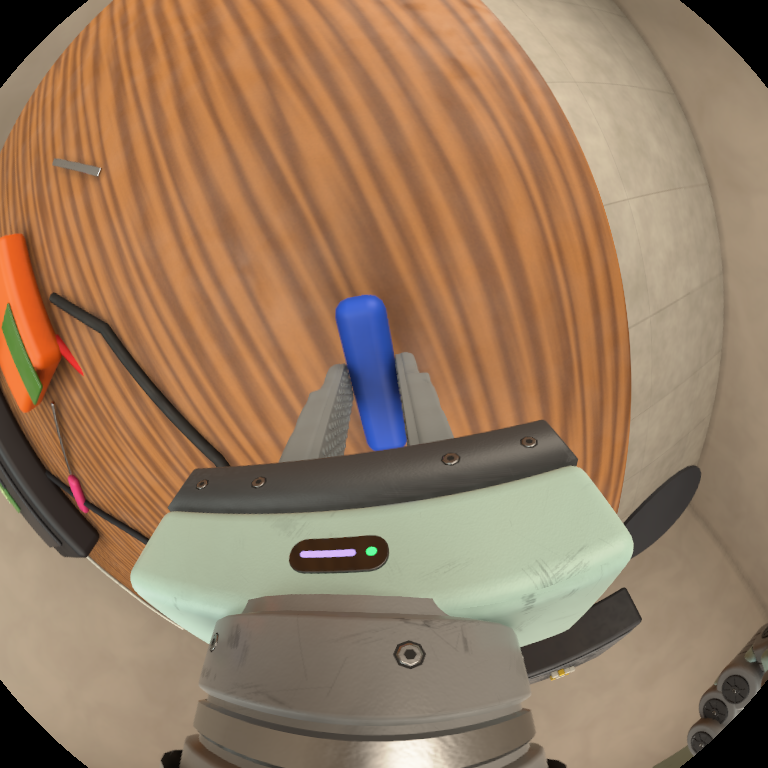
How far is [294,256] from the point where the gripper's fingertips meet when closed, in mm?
109

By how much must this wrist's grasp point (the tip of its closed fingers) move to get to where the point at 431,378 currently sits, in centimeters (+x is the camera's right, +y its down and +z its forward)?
(4.6, 0.1, 5.6)

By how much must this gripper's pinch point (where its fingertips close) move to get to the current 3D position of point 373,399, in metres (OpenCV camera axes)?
(0.000, 0.015, -0.007)

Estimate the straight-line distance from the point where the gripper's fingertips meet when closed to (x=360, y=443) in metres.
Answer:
0.10

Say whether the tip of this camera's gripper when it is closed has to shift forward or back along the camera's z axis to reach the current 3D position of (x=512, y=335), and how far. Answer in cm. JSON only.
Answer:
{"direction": "forward", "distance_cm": 4.1}

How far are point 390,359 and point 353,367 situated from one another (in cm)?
2.2

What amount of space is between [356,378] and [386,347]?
0.087 ft

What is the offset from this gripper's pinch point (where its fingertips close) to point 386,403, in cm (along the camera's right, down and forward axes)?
(0.8, 1.7, -0.6)

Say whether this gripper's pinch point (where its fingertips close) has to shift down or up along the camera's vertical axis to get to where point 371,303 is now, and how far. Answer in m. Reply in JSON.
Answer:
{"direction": "up", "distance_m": 0.038}

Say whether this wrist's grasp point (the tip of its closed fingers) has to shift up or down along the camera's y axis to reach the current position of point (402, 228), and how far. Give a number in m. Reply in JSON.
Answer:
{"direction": "up", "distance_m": 0.108}

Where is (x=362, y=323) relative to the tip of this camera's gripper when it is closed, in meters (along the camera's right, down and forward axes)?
(-0.005, -0.028, -0.029)

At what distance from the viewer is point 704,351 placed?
1008 mm

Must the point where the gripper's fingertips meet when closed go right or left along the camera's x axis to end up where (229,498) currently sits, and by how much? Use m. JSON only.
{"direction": "left", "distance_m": 0.034}

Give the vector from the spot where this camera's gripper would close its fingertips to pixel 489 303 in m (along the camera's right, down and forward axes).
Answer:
(0.090, -0.059, 0.030)

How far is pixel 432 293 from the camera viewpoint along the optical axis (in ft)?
0.70

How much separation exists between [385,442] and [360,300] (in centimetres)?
9.5

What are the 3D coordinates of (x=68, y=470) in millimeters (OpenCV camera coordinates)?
(-575, 158, 289)

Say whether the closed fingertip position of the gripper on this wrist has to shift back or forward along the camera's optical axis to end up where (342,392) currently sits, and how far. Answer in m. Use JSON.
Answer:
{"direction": "back", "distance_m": 0.032}

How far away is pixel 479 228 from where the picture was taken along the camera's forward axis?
0.19 meters

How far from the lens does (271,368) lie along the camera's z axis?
23.5 centimetres
